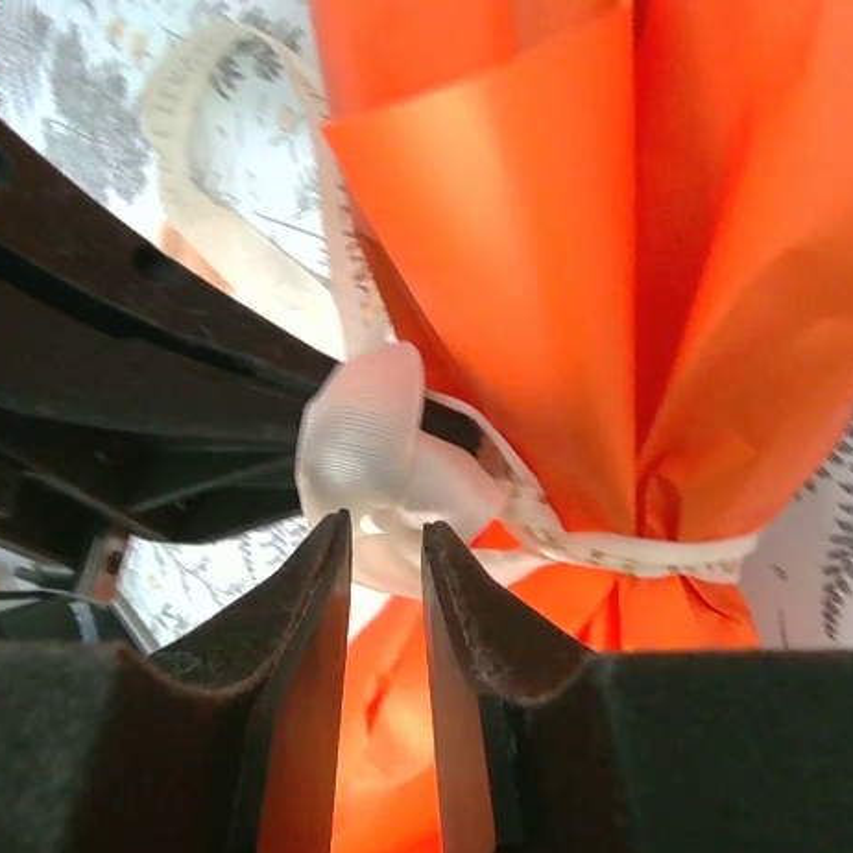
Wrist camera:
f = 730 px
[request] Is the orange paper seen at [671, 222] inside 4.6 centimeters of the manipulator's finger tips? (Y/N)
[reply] N
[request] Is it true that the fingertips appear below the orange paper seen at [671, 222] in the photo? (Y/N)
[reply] Y.
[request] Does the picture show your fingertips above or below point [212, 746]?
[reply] In the picture, the fingertips are above point [212, 746].
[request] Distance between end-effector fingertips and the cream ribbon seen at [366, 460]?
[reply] The cream ribbon seen at [366, 460] is 1.6 centimeters away.
